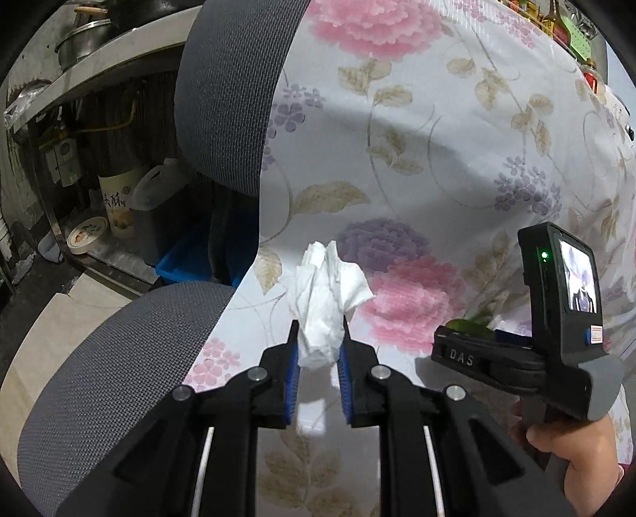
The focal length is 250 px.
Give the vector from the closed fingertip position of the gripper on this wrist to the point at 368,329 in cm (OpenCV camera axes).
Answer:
(4.5, 1.8, 7.8)

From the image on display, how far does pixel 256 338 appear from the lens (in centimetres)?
18.0

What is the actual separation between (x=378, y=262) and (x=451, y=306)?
9.1 centimetres

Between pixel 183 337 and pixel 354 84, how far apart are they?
0.724 feet

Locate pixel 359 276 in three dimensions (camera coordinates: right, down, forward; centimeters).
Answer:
(2.2, 0.4, 12.9)

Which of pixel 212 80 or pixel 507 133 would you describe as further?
pixel 212 80

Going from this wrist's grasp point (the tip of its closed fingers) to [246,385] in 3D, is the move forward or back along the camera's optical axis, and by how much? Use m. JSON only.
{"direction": "back", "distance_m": 0.060}

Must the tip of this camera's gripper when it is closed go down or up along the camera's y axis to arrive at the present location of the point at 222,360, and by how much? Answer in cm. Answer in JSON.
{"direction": "down", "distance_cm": 3.1}

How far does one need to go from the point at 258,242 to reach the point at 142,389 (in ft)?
0.557

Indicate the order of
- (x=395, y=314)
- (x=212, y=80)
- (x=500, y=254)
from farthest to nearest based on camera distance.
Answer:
(x=395, y=314), (x=500, y=254), (x=212, y=80)

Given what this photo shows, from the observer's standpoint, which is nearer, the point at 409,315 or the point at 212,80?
the point at 212,80

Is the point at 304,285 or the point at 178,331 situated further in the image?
the point at 178,331

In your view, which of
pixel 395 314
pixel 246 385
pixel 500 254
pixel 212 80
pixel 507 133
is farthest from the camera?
pixel 395 314

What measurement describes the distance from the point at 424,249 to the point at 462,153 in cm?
8.5

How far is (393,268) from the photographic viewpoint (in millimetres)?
212

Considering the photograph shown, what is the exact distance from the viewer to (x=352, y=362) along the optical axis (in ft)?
0.279

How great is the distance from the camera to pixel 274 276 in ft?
0.741

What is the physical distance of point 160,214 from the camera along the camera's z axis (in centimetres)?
55.4

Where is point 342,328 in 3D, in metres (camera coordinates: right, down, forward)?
(0.011, 0.026, 0.105)

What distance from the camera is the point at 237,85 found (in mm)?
140

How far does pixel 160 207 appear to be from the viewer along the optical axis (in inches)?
21.41

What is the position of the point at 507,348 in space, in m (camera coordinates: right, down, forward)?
(0.107, 0.045, 0.102)

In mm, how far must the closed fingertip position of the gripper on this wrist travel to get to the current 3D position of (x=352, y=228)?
96

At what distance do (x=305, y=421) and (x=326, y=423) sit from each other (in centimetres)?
1.4

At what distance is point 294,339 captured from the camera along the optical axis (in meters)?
0.102

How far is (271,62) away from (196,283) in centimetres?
20.2

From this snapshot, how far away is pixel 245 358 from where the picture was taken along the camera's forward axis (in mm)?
165
